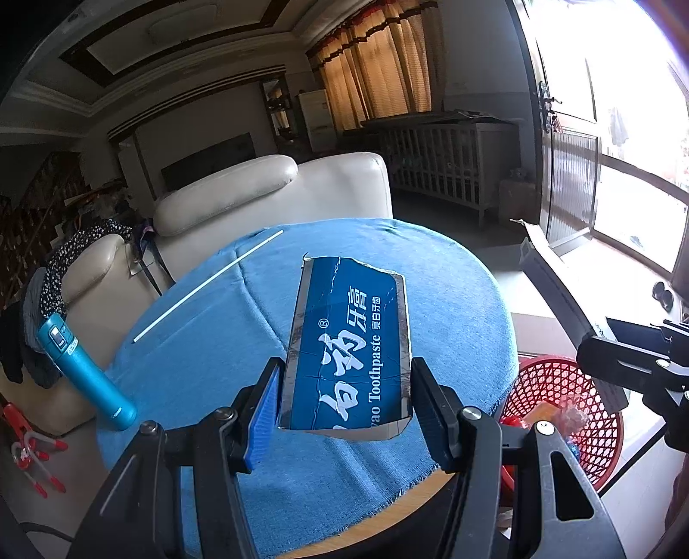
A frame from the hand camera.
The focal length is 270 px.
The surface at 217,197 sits 0.7 m from the camera.
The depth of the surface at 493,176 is 1.6 m.
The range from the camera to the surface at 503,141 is 1.5 m.
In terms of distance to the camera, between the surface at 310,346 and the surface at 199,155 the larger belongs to the surface at 199,155.
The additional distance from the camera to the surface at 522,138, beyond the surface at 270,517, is 1.3 m.
